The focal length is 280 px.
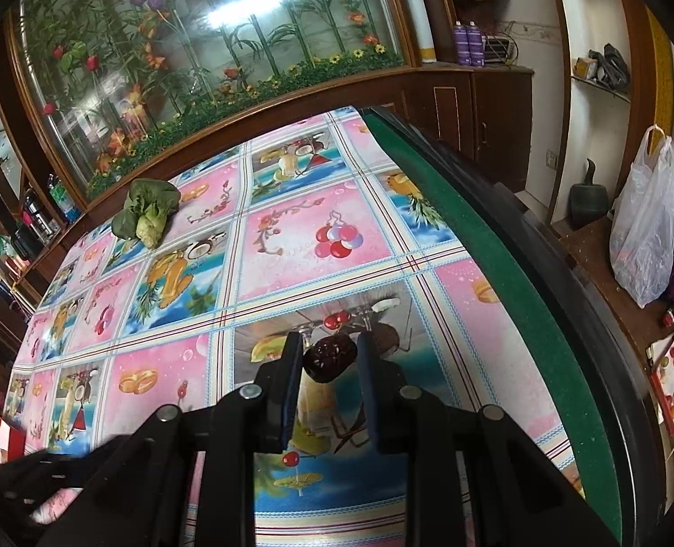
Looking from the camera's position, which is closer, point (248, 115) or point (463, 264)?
point (463, 264)

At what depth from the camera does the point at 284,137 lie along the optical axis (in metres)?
0.374

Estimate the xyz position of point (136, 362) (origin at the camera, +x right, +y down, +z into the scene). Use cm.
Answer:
(-17.2, 7.7, 18.3)

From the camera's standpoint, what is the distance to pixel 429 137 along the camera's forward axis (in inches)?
11.81

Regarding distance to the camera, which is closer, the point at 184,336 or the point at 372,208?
the point at 184,336

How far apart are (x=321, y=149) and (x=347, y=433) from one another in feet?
1.099

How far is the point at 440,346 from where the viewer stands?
0.461ft

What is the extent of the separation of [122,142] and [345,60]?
107.0 centimetres

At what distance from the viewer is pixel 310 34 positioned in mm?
826

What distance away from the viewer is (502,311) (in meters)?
0.142

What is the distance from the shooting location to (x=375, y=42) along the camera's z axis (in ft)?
2.823

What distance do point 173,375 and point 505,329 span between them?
0.223m

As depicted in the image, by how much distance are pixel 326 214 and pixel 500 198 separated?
0.156 metres

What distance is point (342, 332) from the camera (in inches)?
6.42

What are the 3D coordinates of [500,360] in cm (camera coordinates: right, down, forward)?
(8.8, 4.7, 12.4)

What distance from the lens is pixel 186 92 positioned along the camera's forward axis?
0.865 meters

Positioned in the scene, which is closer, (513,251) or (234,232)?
(513,251)

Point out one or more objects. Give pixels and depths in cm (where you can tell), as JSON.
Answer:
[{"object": "green leafy vegetable", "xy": [146, 214], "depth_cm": 30.0}, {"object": "white plastic bag", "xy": [645, 236]}]
